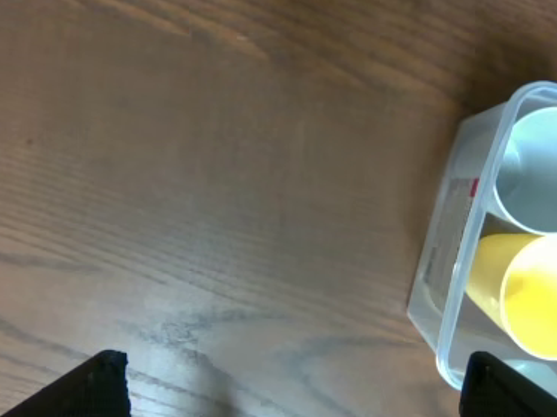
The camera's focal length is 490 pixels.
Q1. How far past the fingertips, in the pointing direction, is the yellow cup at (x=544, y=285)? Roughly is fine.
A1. 20 centimetres

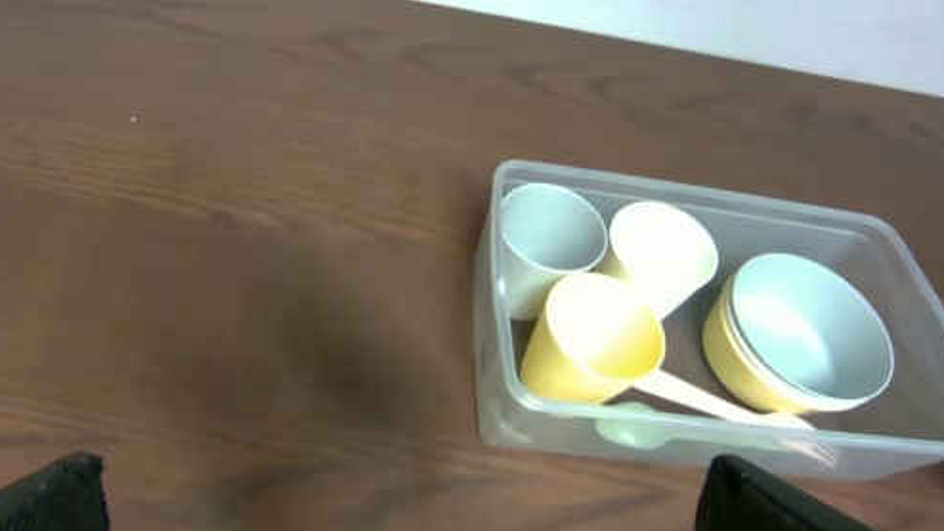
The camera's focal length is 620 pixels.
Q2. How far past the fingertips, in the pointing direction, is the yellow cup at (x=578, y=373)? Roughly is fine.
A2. 23 centimetres

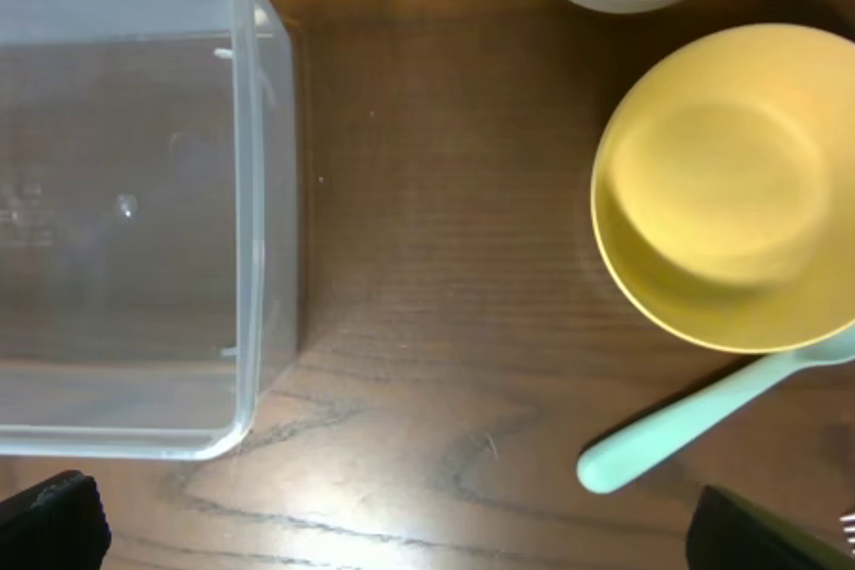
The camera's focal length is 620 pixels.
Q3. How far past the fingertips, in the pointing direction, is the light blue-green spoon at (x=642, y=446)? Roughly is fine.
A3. 15 centimetres

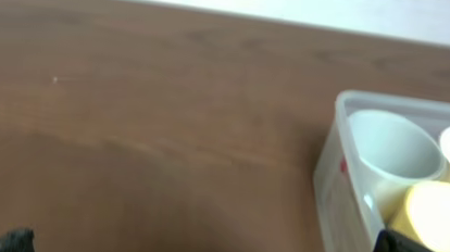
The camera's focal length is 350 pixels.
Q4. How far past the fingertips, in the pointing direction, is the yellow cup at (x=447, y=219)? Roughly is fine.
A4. 12 centimetres

